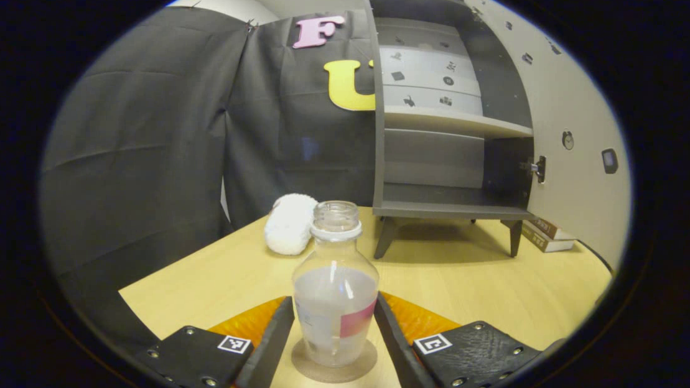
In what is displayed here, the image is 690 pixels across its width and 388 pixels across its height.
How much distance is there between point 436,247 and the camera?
18.04 inches

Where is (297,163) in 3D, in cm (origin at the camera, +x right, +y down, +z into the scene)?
(-22.0, -15.9, 88.9)

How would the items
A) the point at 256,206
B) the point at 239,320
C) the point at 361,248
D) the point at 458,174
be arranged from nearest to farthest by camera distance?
the point at 239,320 → the point at 361,248 → the point at 458,174 → the point at 256,206

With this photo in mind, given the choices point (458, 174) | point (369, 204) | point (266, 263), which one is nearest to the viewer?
point (266, 263)

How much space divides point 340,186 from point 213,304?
0.726 metres

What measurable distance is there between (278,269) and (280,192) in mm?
624

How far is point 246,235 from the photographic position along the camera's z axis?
1.763ft

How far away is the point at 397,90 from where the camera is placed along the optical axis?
0.583 meters

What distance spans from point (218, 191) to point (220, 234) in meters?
0.258

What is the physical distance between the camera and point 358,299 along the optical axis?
0.106 meters

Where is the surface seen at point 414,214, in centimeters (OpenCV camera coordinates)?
(13.1, 4.4, 35.7)

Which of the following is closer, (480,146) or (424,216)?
(424,216)

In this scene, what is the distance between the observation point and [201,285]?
275 mm

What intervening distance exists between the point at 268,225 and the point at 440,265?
15.94 inches

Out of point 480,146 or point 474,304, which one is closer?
point 474,304

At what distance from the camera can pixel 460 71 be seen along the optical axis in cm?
50.9

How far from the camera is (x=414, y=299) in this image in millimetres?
279

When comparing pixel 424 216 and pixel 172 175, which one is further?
pixel 172 175

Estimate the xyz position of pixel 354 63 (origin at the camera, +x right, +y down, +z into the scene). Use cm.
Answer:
(5.8, -68.9, 74.2)

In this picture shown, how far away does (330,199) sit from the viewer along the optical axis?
35.94 inches

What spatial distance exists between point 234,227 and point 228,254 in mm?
726

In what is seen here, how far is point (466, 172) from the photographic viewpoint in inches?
22.20

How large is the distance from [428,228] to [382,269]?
0.280m
